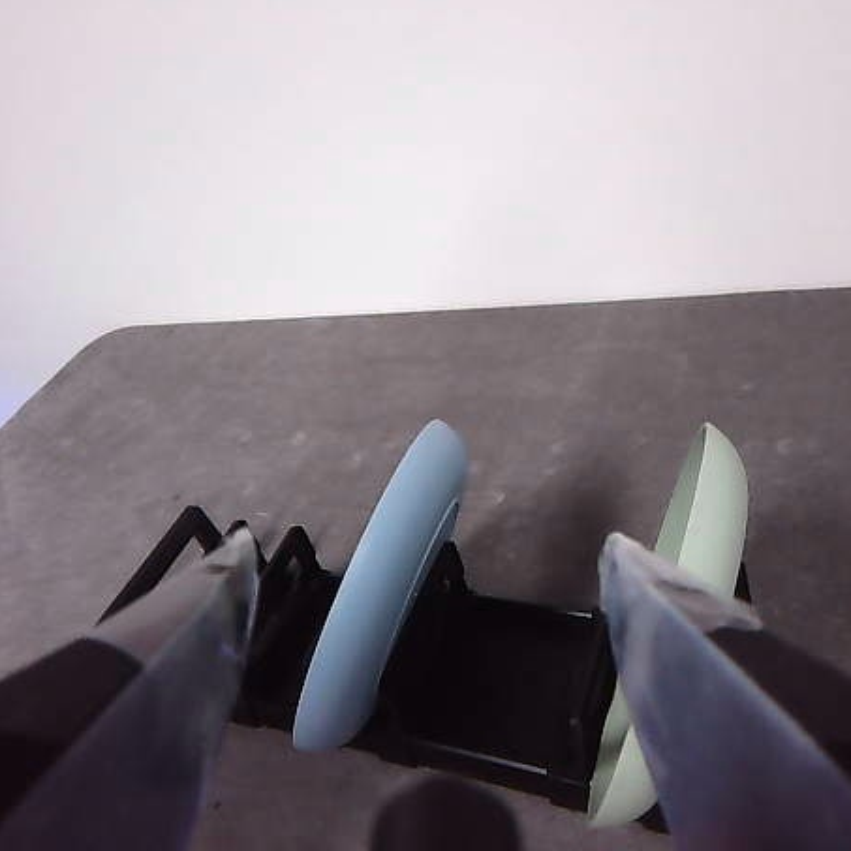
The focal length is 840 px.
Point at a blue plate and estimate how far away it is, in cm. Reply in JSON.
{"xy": [382, 598], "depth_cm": 40.2}
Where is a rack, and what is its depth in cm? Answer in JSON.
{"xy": [474, 671], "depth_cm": 53.6}
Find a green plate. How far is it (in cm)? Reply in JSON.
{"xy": [716, 515], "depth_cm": 34.7}
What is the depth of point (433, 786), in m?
0.492
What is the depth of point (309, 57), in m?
0.765
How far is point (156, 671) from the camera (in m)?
0.096
